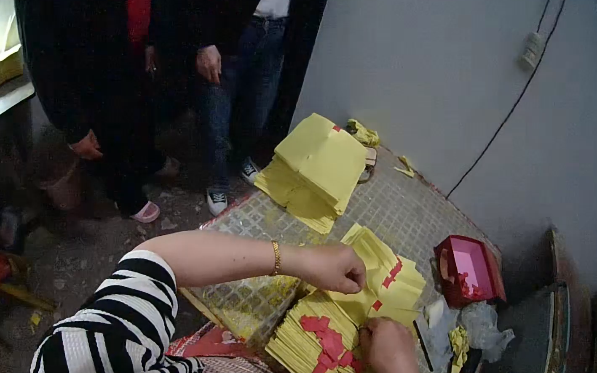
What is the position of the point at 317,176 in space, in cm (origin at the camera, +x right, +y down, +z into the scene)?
(4.1, -2.0, 54.1)

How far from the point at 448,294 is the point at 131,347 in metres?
0.69

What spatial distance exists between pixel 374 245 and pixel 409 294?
119 millimetres

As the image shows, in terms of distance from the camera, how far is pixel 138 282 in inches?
8.10

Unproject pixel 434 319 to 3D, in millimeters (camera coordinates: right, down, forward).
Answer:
(337, 307, 500)

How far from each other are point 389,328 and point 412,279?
194 millimetres

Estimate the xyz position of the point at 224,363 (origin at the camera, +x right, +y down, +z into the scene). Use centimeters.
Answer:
(-10.9, 28.0, 32.9)

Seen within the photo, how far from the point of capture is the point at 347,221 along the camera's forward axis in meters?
0.64

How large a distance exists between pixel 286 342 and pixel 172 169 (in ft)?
3.57

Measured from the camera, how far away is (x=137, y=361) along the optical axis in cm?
14.3

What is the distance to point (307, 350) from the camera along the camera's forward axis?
305 mm

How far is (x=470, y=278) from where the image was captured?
62.5cm

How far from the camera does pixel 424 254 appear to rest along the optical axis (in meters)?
0.64

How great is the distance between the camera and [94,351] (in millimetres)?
115

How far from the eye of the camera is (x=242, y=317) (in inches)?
16.52

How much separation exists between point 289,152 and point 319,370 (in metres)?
0.43

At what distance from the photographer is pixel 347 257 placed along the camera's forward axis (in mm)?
335
